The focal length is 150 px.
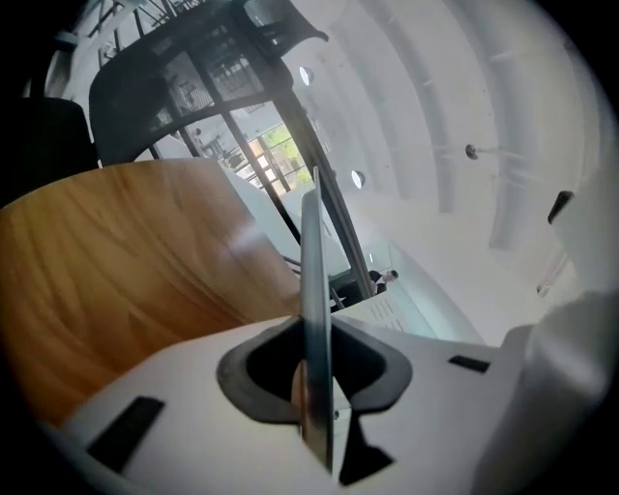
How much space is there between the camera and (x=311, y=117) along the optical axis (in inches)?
201.68

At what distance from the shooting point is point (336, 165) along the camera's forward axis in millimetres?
6269

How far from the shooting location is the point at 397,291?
154.33 inches
